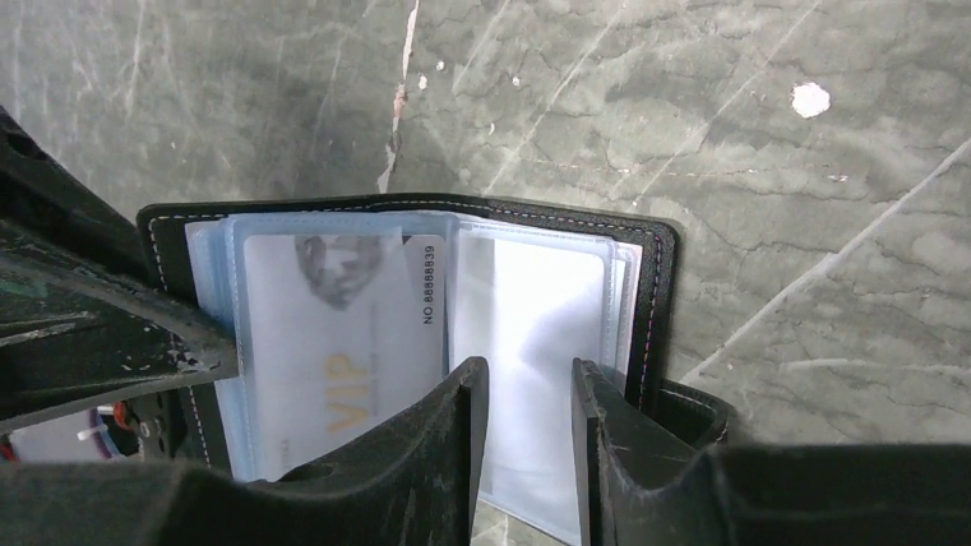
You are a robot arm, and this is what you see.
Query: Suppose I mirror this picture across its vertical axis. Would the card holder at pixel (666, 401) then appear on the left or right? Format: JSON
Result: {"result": "left"}
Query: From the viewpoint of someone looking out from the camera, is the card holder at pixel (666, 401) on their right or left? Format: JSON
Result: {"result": "right"}
